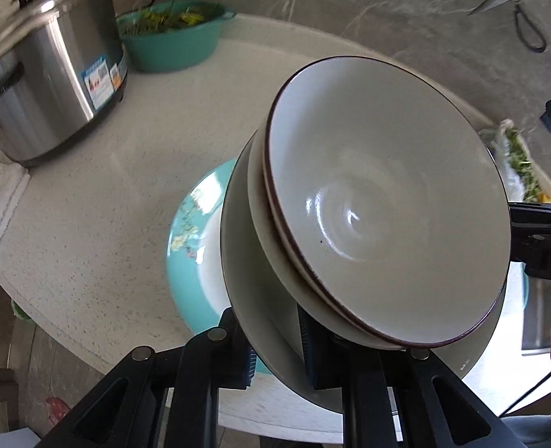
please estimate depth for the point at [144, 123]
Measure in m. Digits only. 0.291
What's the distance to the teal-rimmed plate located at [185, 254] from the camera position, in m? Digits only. 0.205
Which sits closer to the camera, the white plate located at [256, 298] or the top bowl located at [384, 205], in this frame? white plate
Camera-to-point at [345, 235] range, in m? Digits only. 0.105
